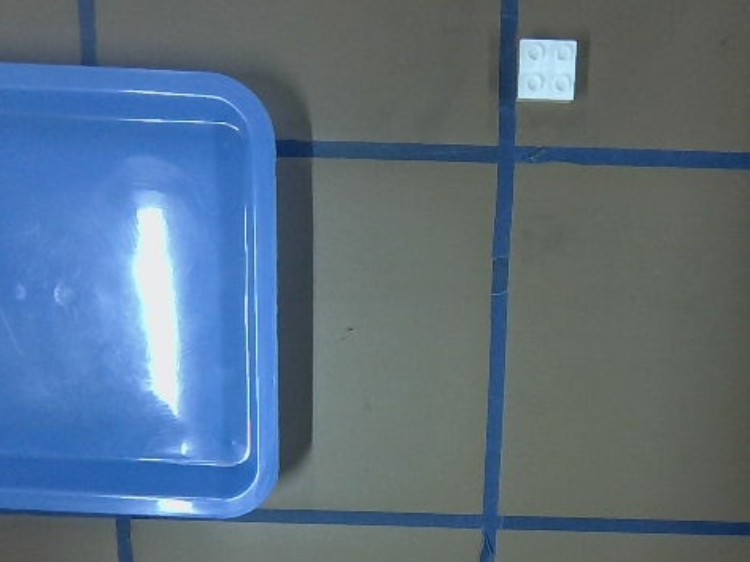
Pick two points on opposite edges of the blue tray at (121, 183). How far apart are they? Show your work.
Actual size ≈ 26.3 cm
Edge pixels: (121, 70), (121, 513)
Size in pixels = 513 - 70 = 443 px
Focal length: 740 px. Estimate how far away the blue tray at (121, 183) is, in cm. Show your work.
Depth = focal length × actual size / size in pixels = 740 × 26.3 / 443 = 43.9 cm
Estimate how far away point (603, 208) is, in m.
0.447
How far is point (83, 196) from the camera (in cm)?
44.5
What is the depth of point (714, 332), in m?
0.465
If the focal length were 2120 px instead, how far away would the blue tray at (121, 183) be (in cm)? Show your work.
Depth = focal length × actual size / size in pixels = 2120 × 26.3 / 443 = 125.9 cm
